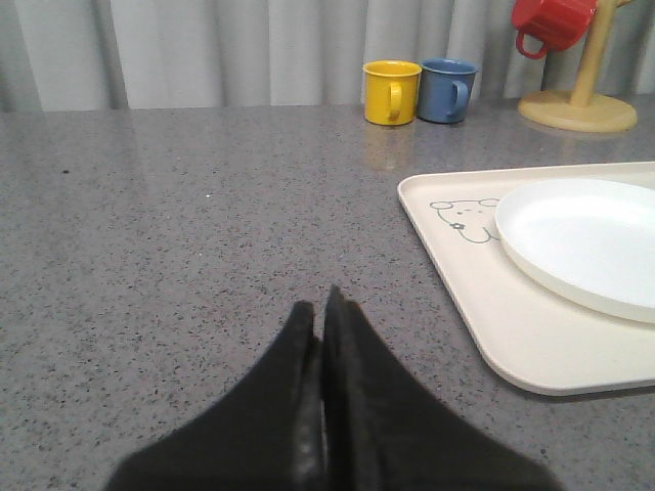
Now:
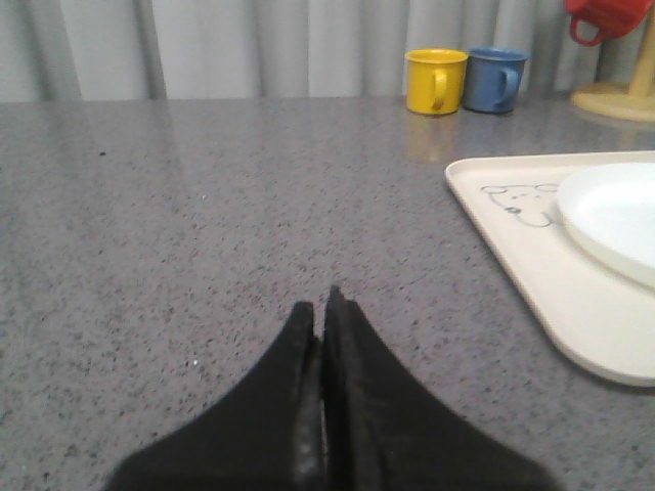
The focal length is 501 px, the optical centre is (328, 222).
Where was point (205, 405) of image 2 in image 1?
[173, 430]
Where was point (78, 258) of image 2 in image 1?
[47, 286]
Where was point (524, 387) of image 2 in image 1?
[456, 399]
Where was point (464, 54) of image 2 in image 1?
[418, 67]
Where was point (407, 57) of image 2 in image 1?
[365, 70]
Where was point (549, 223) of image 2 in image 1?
[488, 239]
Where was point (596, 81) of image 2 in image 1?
[542, 88]
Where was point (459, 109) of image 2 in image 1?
[414, 120]
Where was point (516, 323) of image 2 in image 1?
[453, 339]
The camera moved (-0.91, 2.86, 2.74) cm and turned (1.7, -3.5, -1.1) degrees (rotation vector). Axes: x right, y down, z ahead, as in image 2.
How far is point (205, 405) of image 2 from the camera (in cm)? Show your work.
Match in image 1: (173, 430)
Lens distortion: small
Without the rotation = (173, 430) rotated by (-1.7, 3.5, 1.1) degrees = (200, 441)
Parallax in y = 441 − 405 = 36 px
Pixels from centre = 441 − 222 = 219 px
Depth = (focal length × move down − pixels from centre × move ahead) / parallax = (501 × 2.86 − 219 × 2.74) / 36 = (1432.86 − 600.06) / 36 = 832.8 / 36 = 23.1 cm
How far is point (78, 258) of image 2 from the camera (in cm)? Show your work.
Match in image 1: (47, 286)
Lens distortion: small
Without the rotation = (47, 286) rotated by (-1.7, 3.5, 1.1) degrees = (84, 294)
Parallax in y = 294 − 258 = 36 px
Pixels from centre = 294 − 222 = 72 px
Depth = (focal length × move down − pixels from centre × move ahead) / parallax = (501 × 2.86 − 72 × 2.74) / 36 = (1432.86 − 197.28) / 36 = 1235.58 / 36 = 34.3 cm
